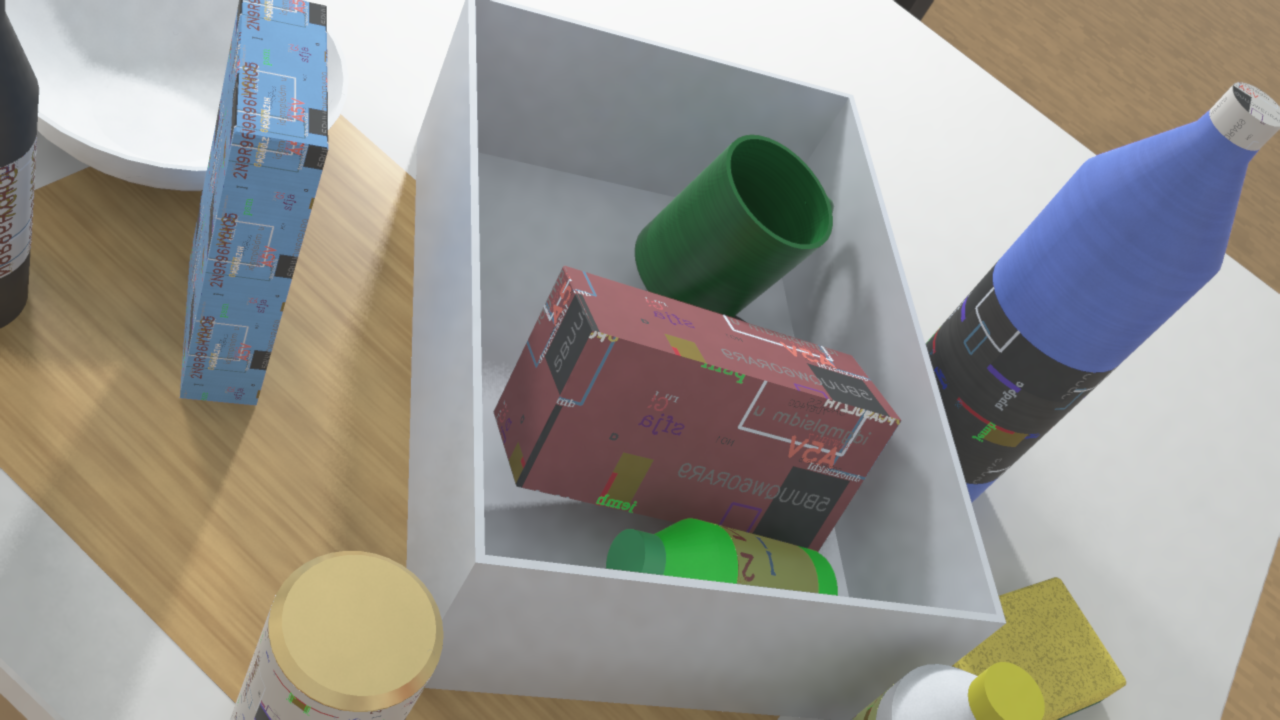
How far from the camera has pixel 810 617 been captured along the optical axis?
58.8cm

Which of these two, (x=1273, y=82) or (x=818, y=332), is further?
(x=1273, y=82)

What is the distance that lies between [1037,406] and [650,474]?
229mm

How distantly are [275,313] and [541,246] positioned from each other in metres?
0.238

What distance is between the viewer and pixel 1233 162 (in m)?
0.620

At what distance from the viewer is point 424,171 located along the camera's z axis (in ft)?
2.597

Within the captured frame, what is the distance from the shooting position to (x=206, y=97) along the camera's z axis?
30.88 inches

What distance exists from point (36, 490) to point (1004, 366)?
49.7 centimetres

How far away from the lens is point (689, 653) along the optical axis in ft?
1.990

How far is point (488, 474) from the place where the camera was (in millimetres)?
695

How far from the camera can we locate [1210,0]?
383.1 centimetres

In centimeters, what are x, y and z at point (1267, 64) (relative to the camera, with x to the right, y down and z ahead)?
(180.2, -84.9, 370.2)

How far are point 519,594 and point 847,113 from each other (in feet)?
1.422

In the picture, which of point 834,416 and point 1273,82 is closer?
point 834,416

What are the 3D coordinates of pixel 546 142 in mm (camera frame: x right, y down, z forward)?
(-61, -143, 847)

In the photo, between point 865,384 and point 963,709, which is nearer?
point 963,709

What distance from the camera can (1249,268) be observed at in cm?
295.2
